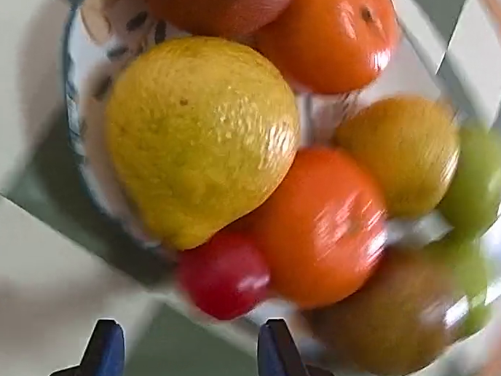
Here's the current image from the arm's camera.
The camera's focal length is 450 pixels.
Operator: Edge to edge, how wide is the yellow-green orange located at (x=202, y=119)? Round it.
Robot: roughly 6 cm
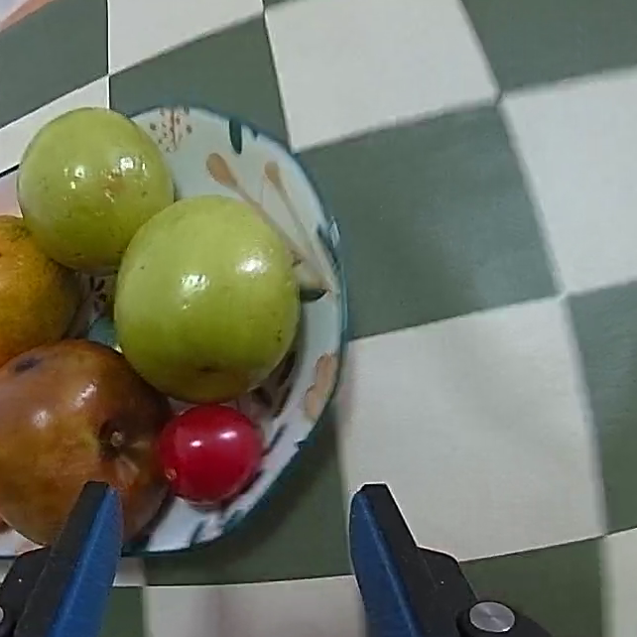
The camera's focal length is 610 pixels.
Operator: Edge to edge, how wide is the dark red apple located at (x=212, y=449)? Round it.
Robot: roughly 3 cm
